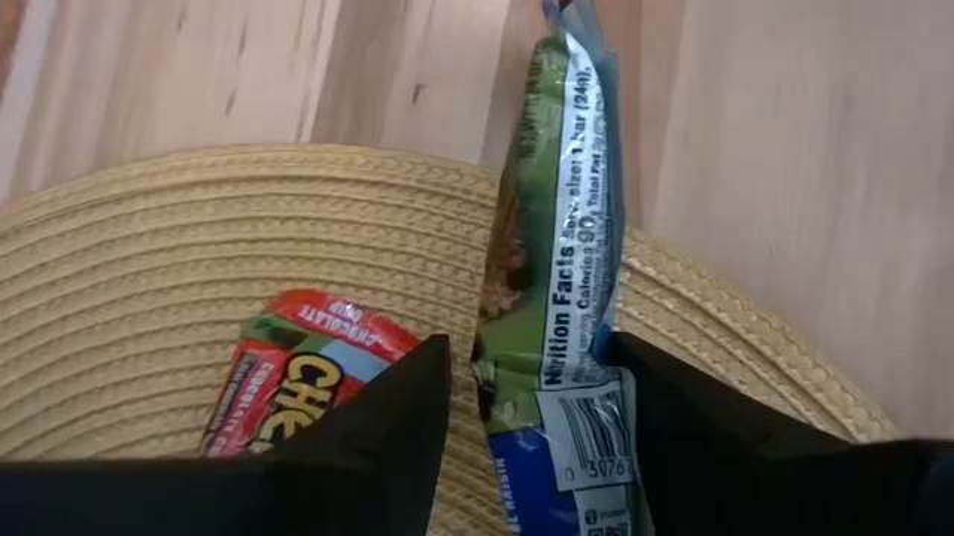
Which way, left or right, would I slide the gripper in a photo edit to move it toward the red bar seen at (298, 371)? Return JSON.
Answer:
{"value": "left"}
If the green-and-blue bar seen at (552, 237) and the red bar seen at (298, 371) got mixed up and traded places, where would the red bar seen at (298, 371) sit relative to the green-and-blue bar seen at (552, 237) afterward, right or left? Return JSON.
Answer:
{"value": "right"}
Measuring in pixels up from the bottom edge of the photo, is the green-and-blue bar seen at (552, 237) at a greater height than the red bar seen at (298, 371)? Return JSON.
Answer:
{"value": "yes"}
